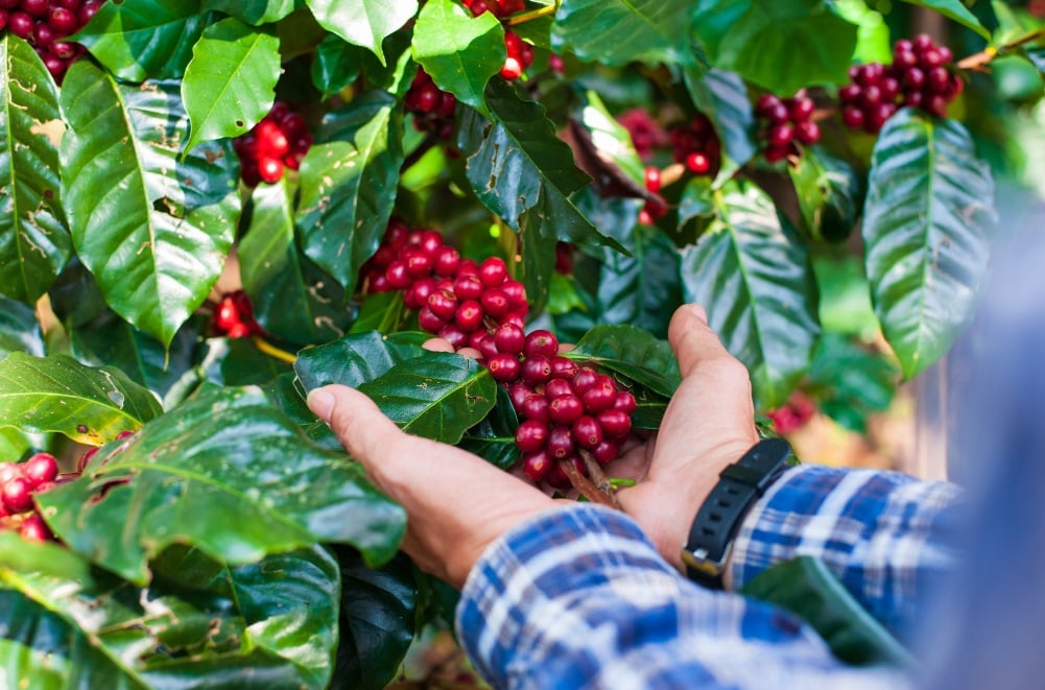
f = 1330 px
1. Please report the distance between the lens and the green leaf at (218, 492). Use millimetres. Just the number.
475
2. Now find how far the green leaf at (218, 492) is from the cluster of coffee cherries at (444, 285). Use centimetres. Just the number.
23.2
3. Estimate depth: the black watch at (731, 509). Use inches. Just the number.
21.5
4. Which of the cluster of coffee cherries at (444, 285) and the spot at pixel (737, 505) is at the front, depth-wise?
spot at pixel (737, 505)
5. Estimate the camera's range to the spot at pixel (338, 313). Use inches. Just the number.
29.2
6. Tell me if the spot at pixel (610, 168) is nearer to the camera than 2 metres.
Yes
